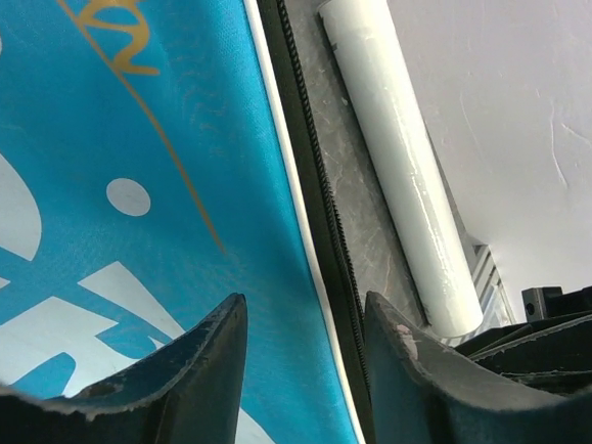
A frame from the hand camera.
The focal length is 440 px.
With respect to the fingers, the white tube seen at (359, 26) is located on the right.
Counting only the direction the gripper points, the blue cover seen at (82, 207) is ahead of the jaw tips by 3.7 centimetres.
The lateral shift required before the jaws line up with the blue cover is 8.4 centimetres to the left.
